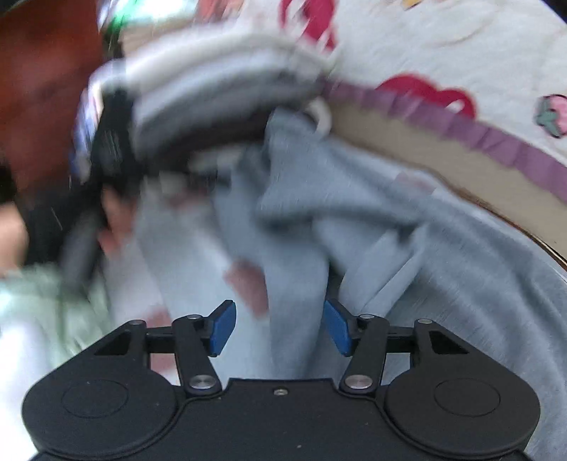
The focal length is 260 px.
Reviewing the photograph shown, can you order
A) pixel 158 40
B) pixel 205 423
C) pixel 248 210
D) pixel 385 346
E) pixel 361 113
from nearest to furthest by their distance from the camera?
pixel 205 423, pixel 385 346, pixel 248 210, pixel 361 113, pixel 158 40

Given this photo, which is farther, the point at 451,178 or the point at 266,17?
the point at 266,17

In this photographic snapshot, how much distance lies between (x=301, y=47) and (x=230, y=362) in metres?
0.463

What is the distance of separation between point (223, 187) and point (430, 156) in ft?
1.146

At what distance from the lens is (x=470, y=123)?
296mm

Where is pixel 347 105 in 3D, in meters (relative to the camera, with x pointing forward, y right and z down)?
(0.474, 0.140, -0.281)

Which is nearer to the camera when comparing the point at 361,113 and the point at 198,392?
the point at 198,392

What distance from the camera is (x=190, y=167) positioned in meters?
0.379

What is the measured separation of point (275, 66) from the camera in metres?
0.357

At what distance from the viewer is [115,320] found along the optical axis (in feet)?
0.736

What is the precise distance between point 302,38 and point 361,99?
203mm

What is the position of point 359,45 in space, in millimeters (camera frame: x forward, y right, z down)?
(371, 150, -366)

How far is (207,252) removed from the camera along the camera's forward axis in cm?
29.9

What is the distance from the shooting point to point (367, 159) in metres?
0.444

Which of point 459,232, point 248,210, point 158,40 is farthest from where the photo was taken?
point 158,40

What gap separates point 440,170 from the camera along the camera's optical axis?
0.384 metres

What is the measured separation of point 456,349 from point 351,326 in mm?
42

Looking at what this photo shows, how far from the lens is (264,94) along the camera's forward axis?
0.378 m

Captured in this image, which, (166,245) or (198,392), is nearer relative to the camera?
(198,392)

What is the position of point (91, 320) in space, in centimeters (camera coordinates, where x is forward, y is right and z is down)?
(20.8, -18.5, 7.6)

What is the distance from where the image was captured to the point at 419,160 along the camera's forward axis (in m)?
0.410

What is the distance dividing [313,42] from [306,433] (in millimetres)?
612

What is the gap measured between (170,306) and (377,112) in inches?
18.23
